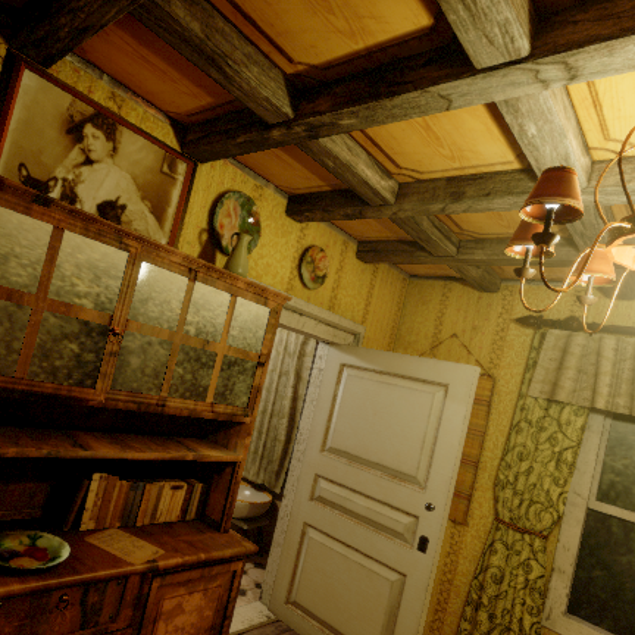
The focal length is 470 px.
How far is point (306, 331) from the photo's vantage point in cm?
330

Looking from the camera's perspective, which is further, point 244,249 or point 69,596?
point 244,249

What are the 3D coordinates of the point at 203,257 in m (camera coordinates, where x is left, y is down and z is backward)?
(0.65, -0.33, -2.58)

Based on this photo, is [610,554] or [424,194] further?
[610,554]

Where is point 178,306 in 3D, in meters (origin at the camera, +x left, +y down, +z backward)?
(0.60, -0.04, -1.94)

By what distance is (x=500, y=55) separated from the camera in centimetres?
142

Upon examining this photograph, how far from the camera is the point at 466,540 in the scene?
3.59 metres

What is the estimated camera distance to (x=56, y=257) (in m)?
1.48

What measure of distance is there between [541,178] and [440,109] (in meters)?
0.47

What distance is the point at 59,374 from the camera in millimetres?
1515

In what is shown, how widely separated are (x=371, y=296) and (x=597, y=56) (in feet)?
8.75

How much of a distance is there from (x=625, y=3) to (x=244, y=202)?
1.86 metres

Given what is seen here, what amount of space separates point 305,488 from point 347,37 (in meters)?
2.90

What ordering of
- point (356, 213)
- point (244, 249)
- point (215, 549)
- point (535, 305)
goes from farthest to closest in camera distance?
point (535, 305)
point (356, 213)
point (244, 249)
point (215, 549)

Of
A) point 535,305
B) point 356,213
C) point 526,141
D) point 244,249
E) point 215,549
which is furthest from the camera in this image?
point 535,305

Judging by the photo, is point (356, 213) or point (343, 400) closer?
point (356, 213)

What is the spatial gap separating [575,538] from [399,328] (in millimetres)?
1994

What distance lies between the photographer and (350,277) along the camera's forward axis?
3.70m

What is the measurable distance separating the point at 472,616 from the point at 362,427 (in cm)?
152

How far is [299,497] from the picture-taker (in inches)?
138

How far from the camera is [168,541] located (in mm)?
1988

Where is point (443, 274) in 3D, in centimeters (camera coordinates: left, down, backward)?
(-102, -35, -416)

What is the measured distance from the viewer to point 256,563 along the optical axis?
14.0 feet
